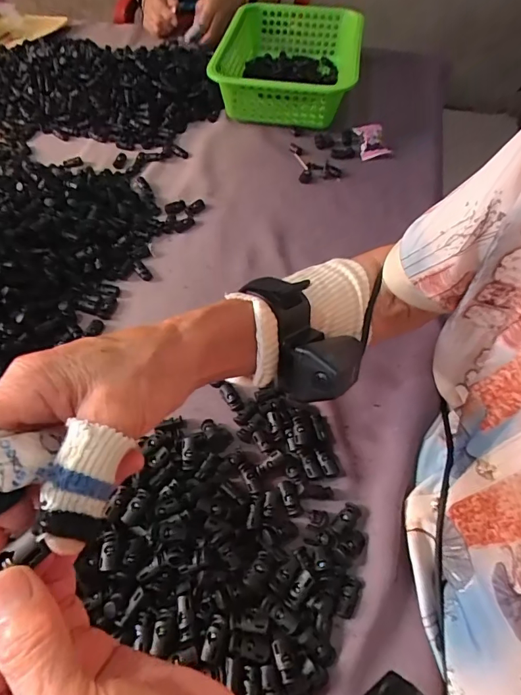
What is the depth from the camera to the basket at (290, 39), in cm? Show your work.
Edges: (206, 67), (359, 66)
Physical size across the line of sight ≈ 26.1 cm
Size in the image = √((359 − 206)² + (67 − 66)²) = 153 px
Focal length ≈ 440 px
Depth = focal length × physical size ÷ size in the image = 440 × 26.1 ÷ 153 = 75.1 cm
